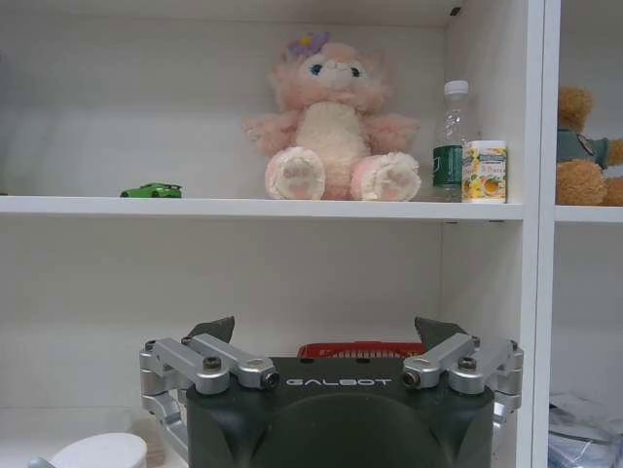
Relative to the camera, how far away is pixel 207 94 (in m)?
0.650

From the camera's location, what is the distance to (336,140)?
516 mm

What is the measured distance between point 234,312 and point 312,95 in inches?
14.87

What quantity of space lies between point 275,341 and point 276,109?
15.77 inches

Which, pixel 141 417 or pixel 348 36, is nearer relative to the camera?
pixel 141 417

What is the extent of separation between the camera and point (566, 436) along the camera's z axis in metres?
0.476

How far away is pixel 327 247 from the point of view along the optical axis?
0.665m

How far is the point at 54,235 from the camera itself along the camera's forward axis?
2.121ft

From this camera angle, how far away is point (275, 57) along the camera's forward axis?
65.2cm

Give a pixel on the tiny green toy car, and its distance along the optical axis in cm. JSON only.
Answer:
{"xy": [151, 190], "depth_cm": 47.9}

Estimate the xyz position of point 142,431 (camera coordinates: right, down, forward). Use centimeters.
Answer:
(-24.1, 28.5, 55.7)

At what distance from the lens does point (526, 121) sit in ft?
1.425

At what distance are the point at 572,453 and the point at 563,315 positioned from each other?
0.300 metres

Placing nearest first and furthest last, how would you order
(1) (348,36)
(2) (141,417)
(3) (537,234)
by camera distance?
1. (3) (537,234)
2. (2) (141,417)
3. (1) (348,36)

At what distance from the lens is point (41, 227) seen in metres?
0.645

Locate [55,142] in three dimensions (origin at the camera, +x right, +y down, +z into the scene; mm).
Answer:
(-427, -161, 644)

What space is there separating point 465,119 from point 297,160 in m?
0.266

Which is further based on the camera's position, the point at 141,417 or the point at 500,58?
the point at 141,417
